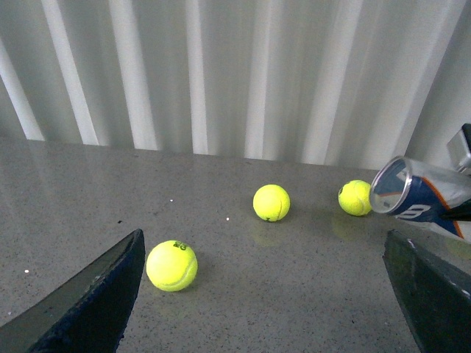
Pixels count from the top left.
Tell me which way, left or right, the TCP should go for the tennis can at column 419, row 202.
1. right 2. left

1

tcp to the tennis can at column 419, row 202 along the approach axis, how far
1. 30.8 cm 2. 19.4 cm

2

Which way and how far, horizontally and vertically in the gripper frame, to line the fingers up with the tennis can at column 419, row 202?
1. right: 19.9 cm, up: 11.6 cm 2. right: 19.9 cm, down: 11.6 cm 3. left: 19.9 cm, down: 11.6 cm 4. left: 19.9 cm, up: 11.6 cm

2

